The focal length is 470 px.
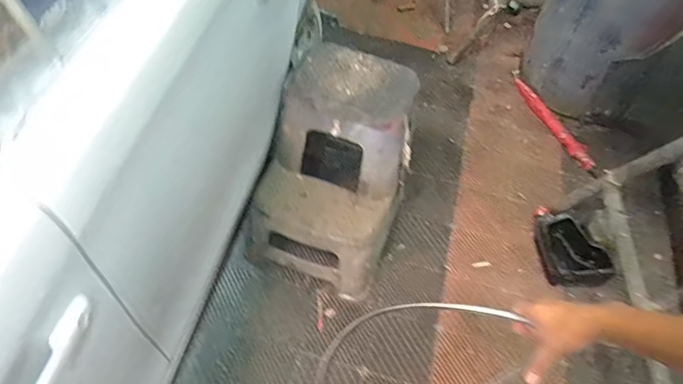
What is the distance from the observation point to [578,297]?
1.486 metres

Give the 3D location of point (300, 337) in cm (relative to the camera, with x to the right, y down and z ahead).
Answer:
(-12.5, 44.6, 142.8)

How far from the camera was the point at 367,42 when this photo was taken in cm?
201.0

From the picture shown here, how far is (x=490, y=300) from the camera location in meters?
1.518

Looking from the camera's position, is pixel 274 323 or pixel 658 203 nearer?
pixel 274 323

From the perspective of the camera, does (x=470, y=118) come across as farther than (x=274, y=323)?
Yes

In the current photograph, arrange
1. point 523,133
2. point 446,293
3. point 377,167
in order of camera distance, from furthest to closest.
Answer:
point 523,133
point 446,293
point 377,167

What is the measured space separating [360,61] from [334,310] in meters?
0.762

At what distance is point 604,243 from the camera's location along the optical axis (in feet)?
5.022

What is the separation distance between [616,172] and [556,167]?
1.396 ft

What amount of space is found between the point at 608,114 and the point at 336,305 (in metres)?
0.976

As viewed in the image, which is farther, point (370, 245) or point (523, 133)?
point (523, 133)

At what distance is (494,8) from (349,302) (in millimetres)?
1318

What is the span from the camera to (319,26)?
1.595 metres

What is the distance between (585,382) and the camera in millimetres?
1316

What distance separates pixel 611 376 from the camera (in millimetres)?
1304

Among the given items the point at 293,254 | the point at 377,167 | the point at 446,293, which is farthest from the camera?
the point at 446,293

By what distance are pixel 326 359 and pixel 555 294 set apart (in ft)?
2.515

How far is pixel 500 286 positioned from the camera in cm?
153.5

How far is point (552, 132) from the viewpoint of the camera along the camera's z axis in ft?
6.127

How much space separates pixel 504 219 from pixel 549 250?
0.207 metres

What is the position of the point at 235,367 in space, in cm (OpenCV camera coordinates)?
(-30.3, 50.2, 133.4)

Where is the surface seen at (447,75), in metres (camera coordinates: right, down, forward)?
(0.471, -0.516, 2.059)
